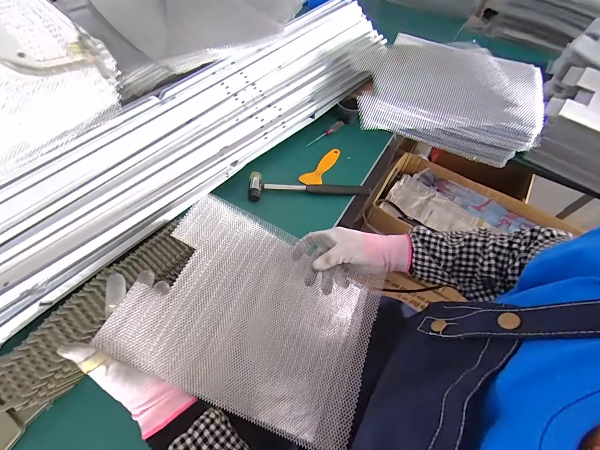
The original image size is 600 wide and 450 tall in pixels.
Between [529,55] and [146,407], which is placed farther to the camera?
[529,55]

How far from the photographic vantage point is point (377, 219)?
74.9 centimetres

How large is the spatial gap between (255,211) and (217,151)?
5.41 inches

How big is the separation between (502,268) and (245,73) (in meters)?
0.588

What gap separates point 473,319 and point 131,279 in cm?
45.2

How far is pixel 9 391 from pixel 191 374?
0.220 meters

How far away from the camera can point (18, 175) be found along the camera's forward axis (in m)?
0.399

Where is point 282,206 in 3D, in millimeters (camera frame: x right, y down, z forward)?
(-36, -38, 611)

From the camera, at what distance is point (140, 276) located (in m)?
0.378

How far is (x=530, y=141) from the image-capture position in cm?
58.6

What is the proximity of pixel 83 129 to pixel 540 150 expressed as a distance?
0.862 metres

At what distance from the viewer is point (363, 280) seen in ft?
1.564

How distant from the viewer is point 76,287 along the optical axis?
432 millimetres

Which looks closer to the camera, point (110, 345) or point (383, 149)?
point (110, 345)

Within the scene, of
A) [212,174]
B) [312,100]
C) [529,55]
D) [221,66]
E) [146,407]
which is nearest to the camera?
[146,407]

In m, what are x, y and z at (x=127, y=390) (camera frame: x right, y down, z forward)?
(-0.198, 0.190, 0.334)

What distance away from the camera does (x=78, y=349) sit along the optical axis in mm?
318

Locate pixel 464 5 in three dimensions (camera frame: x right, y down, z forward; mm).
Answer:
(549, -731, 967)

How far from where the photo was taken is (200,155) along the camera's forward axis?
1.751ft

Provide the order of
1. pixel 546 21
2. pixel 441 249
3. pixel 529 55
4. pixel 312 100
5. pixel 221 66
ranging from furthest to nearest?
pixel 529 55, pixel 546 21, pixel 312 100, pixel 221 66, pixel 441 249

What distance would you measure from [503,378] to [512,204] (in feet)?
2.287

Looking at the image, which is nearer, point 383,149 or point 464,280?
point 464,280

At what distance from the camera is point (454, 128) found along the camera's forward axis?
0.637m
